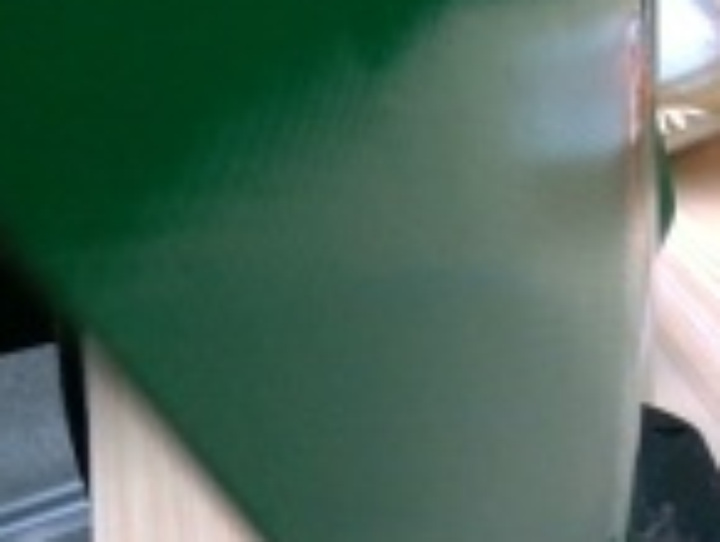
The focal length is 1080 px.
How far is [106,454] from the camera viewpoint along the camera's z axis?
0.362 m

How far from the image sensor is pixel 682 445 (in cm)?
9.5

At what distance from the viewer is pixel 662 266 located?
1.213 feet

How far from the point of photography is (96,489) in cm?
34.7
